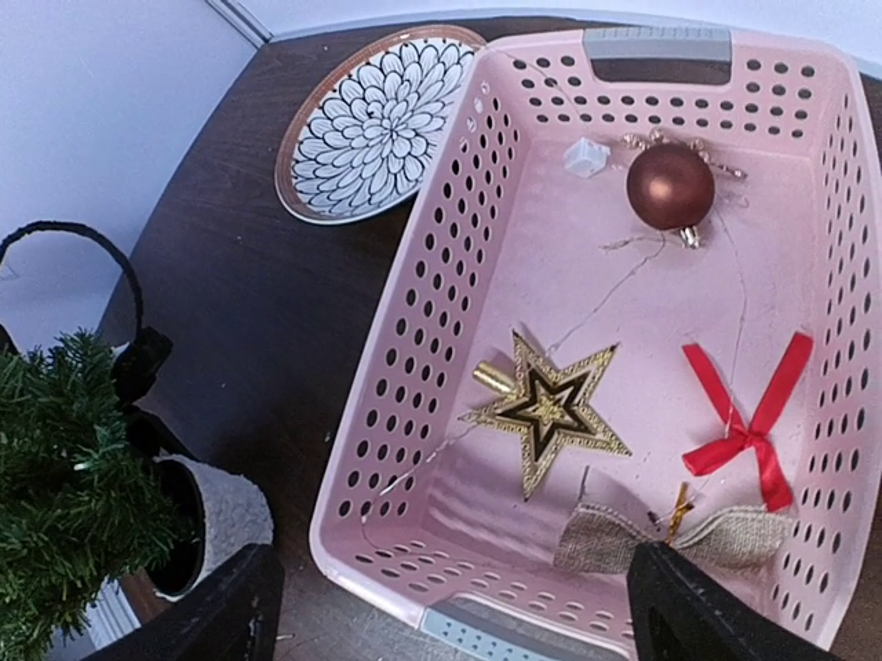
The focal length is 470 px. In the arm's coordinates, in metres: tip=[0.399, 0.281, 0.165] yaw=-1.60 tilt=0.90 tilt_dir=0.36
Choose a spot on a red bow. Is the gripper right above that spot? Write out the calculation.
Red bow: at (749, 439)
Where the gripper would land: (577, 538)
Gap right in the image ≈ 0.089 m
Gap up in the image ≈ 0.037 m
Image right, in the arm's axes = (cos(yaw), sin(yaw)) = (cos(-1.60), sin(-1.60)) = (-0.029, -1.000)
Image up, in the arm's axes = (-sin(yaw), cos(yaw)) = (1.000, -0.029)
Move = gap right · image right + gap up · image up = 0.089 · (-0.029, -1.000) + 0.037 · (1.000, -0.029) = (0.034, -0.090) m
Target = tip + move = (0.399, 0.281) + (0.034, -0.090) = (0.433, 0.191) m
Length of the move = √(0.034² + (-0.090)²) = 0.096 m
Lined up (within 0.02 m)? 0.096 ≥ 0.02, so no
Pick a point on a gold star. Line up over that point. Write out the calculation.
Gold star: at (547, 409)
Where the gripper would land: (577, 538)
Gap right in the image ≈ -0.013 m
Gap up in the image ≈ 0.069 m
Image right, in the arm's axes = (cos(yaw), sin(yaw)) = (cos(-1.60), sin(-1.60)) = (-0.029, -1.000)
Image up, in the arm's axes = (-sin(yaw), cos(yaw)) = (1.000, -0.029)
Move = gap right · image right + gap up · image up = -0.013 · (-0.029, -1.000) + 0.069 · (1.000, -0.029) = (0.069, 0.011) m
Target = tip + move = (0.399, 0.281) + (0.069, 0.011) = (0.468, 0.292) m
Length of the move = √(0.069² + 0.011²) = 0.070 m
Lined up to begin with (within 0.02 m)? 0.070 ≥ 0.02, so no
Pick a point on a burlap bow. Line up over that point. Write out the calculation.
Burlap bow: at (689, 534)
Where the gripper would land: (577, 538)
Gap right in the image ≈ 0.054 m
Gap up in the image ≈ -0.004 m
Image right, in the arm's axes = (cos(yaw), sin(yaw)) = (cos(-1.60), sin(-1.60)) = (-0.029, -1.000)
Image up, in the arm's axes = (-sin(yaw), cos(yaw)) = (1.000, -0.029)
Move = gap right · image right + gap up · image up = 0.054 · (-0.029, -1.000) + (-0.004) · (1.000, -0.029) = (-0.006, -0.054) m
Target = tip + move = (0.399, 0.281) + (-0.006, -0.054) = (0.393, 0.227) m
Length of the move = √((-0.006)² + (-0.054)²) = 0.054 m
Lined up to begin with (within 0.02 m)? 0.054 ≥ 0.02, so no
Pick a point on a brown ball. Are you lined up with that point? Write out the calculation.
Brown ball: at (671, 185)
Where the gripper would land: (577, 538)
Gap right in the image ≈ 0.074 m
Gap up in the image ≈ 0.160 m
Image right, in the arm's axes = (cos(yaw), sin(yaw)) = (cos(-1.60), sin(-1.60)) = (-0.029, -1.000)
Image up, in the arm's axes = (-sin(yaw), cos(yaw)) = (1.000, -0.029)
Move = gap right · image right + gap up · image up = 0.074 · (-0.029, -1.000) + 0.160 · (1.000, -0.029) = (0.158, -0.079) m
Target = tip + move = (0.399, 0.281) + (0.158, -0.079) = (0.557, 0.202) m
Length of the move = √(0.158² + (-0.079)²) = 0.177 m
Lined up (within 0.02 m)? 0.177 ≥ 0.02, so no
